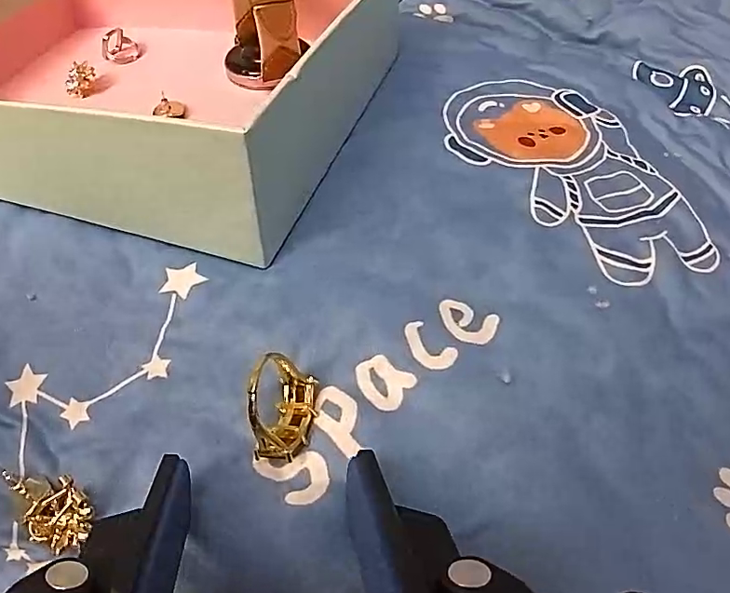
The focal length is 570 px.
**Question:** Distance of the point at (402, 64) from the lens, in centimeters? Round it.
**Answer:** Around 25 centimeters

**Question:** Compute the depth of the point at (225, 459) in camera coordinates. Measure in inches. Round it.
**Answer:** Around 5 inches

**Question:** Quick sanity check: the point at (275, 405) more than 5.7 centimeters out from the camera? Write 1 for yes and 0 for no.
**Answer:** 1

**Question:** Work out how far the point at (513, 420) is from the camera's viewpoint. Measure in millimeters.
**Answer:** Around 135 millimeters

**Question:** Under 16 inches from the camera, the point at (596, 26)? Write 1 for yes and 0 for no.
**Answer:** 1

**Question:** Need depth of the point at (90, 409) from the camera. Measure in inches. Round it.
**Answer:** Around 5 inches

